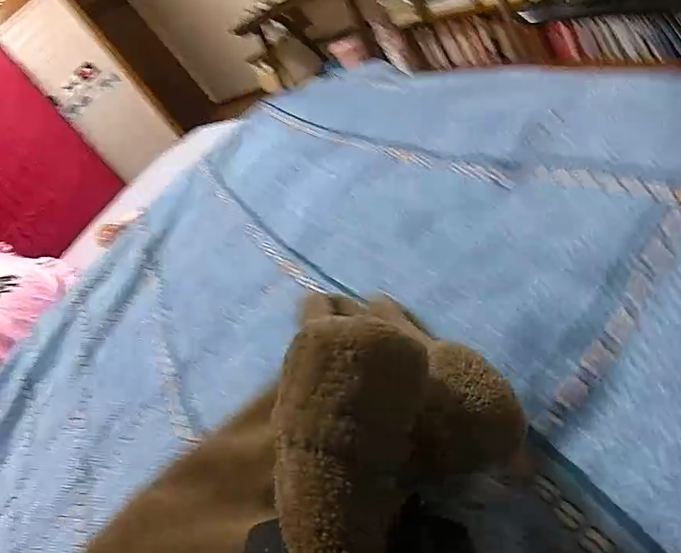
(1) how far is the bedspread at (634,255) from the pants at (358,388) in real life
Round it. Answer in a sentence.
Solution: That's roughly 15 cm.
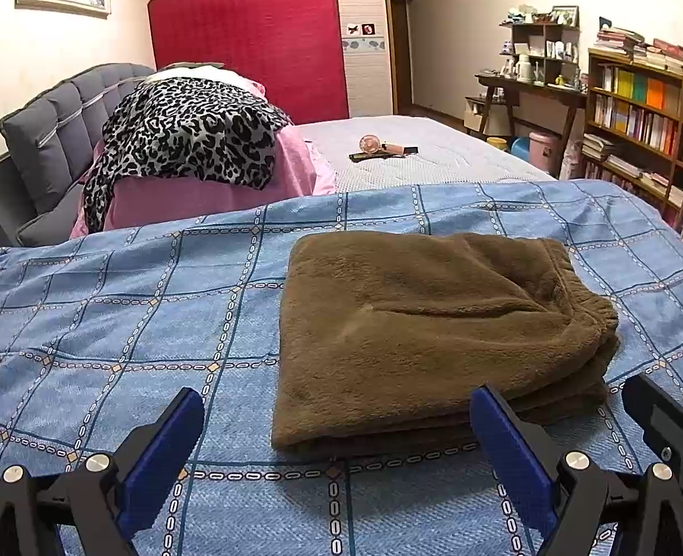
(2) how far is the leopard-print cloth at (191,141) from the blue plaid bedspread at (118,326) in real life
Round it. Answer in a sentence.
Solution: That's roughly 64 cm.
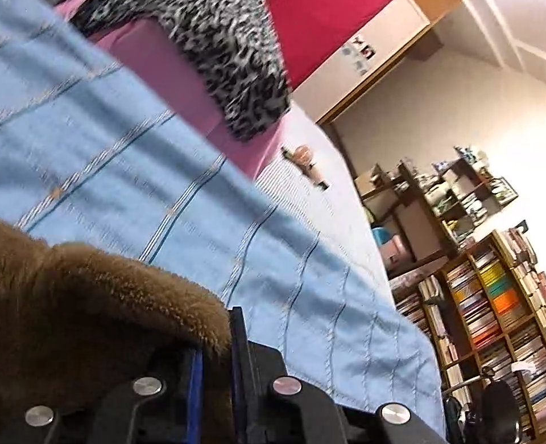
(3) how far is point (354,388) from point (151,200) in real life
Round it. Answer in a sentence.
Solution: That's roughly 53 cm.
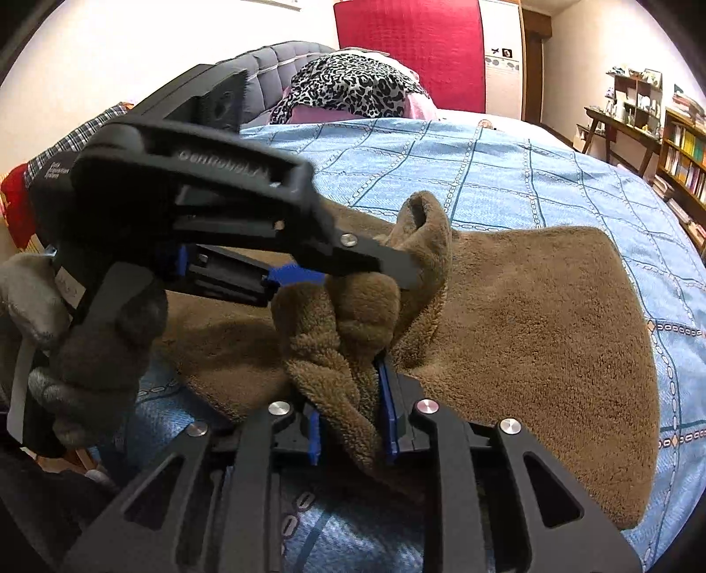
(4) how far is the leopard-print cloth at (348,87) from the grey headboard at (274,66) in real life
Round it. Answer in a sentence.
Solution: That's roughly 90 cm.
